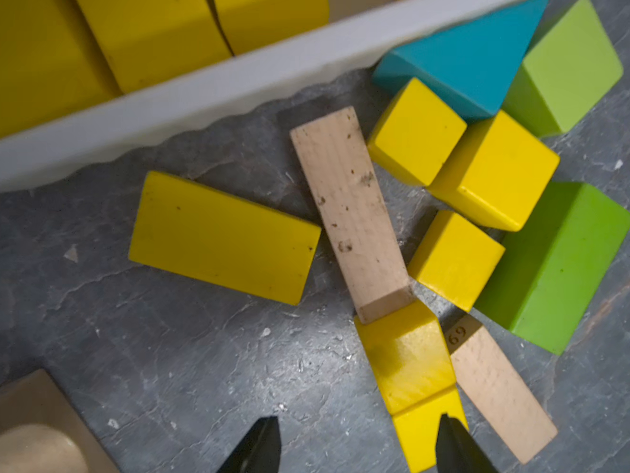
**Question:** Is the TCP nearer the green wooden bar or the tan wooden arch block seen at 28,449?
[A] the tan wooden arch block
[B] the green wooden bar
**Answer:** [B]

**Question:** Is the TCP nearer the teal triangular block seen at 463,54 or the plain tan wooden plank?
[A] the plain tan wooden plank
[B] the teal triangular block
**Answer:** [A]

**Question:** Is the TCP nearer the lighter green cube or the bright yellow wooden building blocks?
[A] the bright yellow wooden building blocks
[B] the lighter green cube
**Answer:** [A]

